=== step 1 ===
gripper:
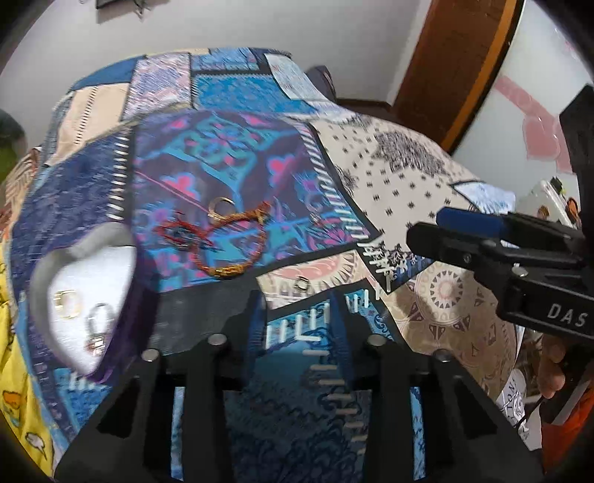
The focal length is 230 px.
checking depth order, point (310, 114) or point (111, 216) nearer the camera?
point (111, 216)

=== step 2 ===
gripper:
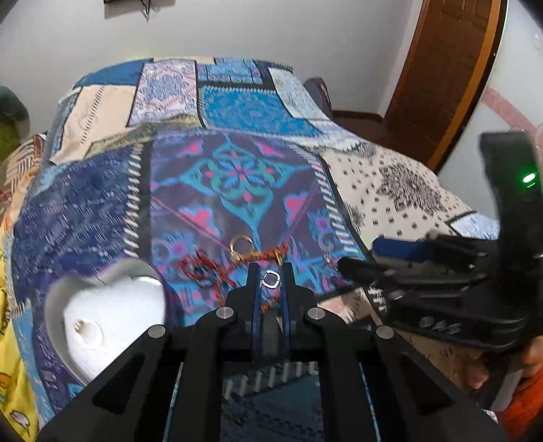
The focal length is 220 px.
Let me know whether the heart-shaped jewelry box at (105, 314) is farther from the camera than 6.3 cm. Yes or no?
yes

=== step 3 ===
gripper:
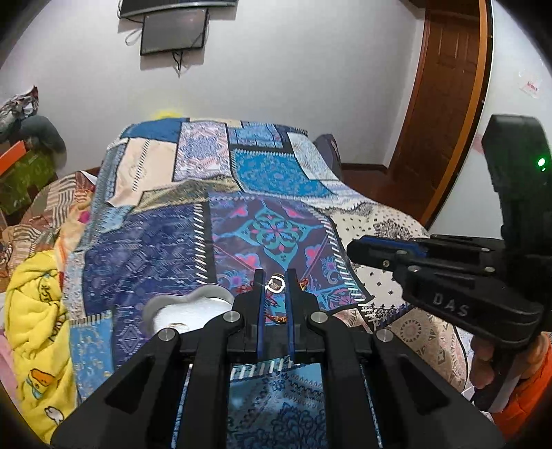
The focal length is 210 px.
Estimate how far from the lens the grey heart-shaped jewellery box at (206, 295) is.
around 20.6 cm

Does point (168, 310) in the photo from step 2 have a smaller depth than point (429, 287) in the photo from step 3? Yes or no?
no

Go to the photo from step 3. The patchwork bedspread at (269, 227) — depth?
around 31.5 cm

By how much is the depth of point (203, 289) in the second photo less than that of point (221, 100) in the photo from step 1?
25.0 cm

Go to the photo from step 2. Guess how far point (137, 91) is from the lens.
around 42.7 cm

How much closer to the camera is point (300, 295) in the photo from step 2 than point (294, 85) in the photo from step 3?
118.9 cm

